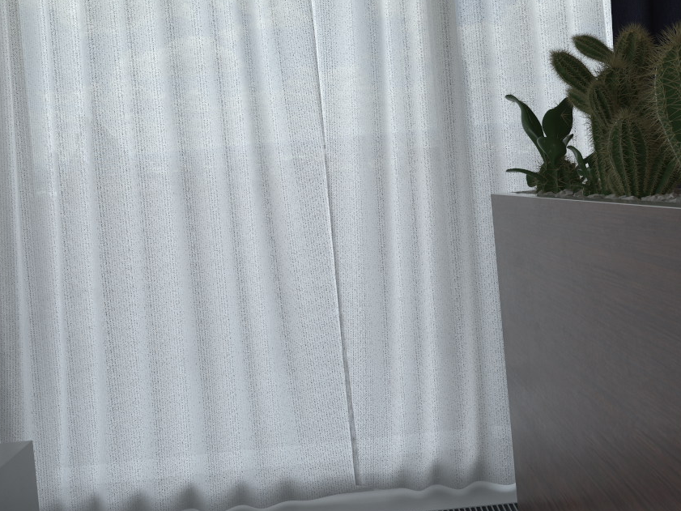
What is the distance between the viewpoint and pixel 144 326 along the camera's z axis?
2.30 meters

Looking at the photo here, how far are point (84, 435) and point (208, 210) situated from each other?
82cm

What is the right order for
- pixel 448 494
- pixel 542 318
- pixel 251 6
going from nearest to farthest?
pixel 542 318, pixel 251 6, pixel 448 494

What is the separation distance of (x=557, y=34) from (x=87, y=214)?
63.4 inches

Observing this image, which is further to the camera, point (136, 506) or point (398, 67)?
point (136, 506)

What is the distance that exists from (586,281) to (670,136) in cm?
30

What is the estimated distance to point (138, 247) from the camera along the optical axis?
7.50 feet

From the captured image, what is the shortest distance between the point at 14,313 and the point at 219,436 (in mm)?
763

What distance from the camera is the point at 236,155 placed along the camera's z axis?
225 centimetres

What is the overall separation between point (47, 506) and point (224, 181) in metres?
1.18

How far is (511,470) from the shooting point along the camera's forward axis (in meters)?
2.33

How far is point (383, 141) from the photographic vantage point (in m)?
2.20

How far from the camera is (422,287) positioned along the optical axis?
90.3 inches

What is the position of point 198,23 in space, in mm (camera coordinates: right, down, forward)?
(-455, -745, 2246)

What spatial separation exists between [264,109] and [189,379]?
2.93 feet

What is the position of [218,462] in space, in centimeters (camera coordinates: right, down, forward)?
(-38, 65, 233)

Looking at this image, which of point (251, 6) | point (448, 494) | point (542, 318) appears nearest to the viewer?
point (542, 318)

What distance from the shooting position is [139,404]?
2.35 meters

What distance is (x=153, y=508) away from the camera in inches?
92.5

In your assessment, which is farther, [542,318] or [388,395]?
[388,395]

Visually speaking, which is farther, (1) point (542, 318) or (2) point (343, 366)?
(2) point (343, 366)

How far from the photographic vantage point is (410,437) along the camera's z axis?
2.35 meters

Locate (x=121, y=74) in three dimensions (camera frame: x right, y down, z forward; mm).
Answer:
(-699, -577, 2248)
